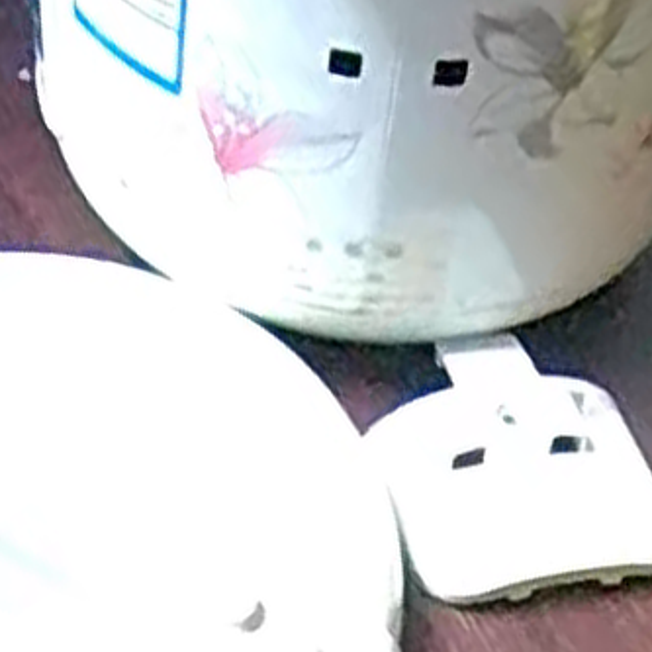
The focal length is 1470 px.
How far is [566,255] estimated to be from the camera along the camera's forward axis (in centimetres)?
41.5

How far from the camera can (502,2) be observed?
0.333 m

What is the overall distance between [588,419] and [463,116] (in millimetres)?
108

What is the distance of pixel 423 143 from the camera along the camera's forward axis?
0.363 metres

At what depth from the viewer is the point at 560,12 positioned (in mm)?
343

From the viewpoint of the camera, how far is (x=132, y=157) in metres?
0.402

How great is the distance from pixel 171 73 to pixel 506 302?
0.377ft

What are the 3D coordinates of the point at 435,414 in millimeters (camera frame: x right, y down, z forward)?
(30, 24, 412)

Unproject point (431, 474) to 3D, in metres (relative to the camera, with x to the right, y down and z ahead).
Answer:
(0.028, 0.040, 0.403)

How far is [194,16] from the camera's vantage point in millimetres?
351

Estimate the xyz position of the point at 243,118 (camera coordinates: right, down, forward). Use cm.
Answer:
(-2.0, -5.2, 36.6)

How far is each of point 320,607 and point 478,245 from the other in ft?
0.349

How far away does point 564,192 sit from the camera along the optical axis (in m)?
0.389

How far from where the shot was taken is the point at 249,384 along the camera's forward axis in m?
0.400

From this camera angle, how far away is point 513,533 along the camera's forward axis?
1.303 feet

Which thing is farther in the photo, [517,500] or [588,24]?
[517,500]

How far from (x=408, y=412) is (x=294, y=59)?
0.367 ft

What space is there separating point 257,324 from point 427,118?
0.280ft

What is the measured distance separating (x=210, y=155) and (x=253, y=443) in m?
0.076

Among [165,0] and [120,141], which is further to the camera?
[120,141]

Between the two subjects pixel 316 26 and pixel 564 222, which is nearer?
pixel 316 26
